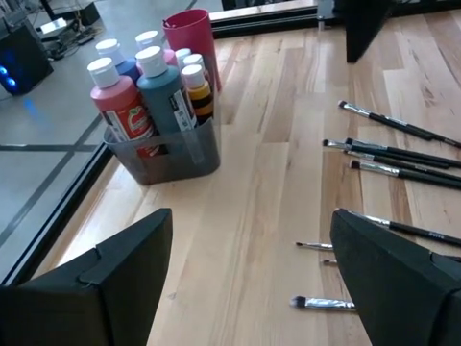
- depth to the grey bin at pixel (167, 157): 39.0 cm
- the grey bin at pixel (167, 157) L/R: Left
